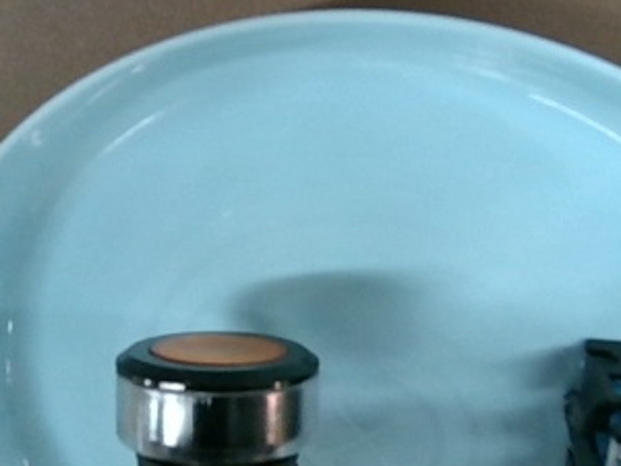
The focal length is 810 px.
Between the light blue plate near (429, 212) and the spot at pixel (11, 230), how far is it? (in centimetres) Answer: around 8 cm
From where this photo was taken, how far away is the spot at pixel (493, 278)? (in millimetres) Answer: around 146 mm
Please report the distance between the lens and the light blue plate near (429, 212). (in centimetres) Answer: around 14 cm
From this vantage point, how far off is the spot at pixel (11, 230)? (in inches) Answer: around 6 in
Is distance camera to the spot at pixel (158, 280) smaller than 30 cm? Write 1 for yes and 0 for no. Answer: 1
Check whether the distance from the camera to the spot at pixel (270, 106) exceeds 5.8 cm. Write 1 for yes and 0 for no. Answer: 1
